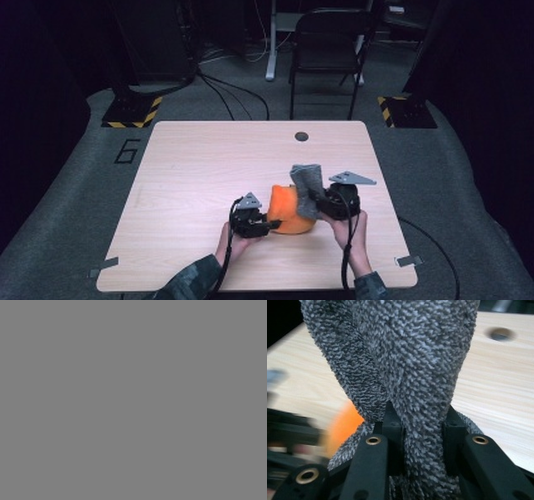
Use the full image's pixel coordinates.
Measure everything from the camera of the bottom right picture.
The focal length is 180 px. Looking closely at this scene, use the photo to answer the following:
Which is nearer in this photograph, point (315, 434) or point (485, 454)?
point (485, 454)

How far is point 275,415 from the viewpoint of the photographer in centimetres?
19.7

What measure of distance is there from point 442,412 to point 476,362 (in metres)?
0.295

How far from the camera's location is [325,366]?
1.338 ft

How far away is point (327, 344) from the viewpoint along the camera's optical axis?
92mm

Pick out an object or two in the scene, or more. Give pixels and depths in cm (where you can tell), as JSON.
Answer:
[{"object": "orange cloth", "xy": [345, 425]}, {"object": "grey cloth", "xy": [411, 362], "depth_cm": 7.1}]

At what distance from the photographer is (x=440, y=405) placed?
75 mm

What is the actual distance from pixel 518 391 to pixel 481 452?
0.881 ft

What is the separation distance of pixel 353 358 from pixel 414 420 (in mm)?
46

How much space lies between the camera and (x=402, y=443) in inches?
3.07

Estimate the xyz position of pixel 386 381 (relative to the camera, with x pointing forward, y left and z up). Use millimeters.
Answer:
(82, 6, 8)

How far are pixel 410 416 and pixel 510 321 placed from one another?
17.32 inches

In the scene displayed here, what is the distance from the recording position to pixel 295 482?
5.5 centimetres

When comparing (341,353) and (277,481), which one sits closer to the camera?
(341,353)

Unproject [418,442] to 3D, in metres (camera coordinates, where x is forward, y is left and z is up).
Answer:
(0.075, -0.007, -0.018)

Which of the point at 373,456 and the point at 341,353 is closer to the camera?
the point at 373,456

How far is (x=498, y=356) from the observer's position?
0.336 m

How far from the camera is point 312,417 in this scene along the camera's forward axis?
319 mm
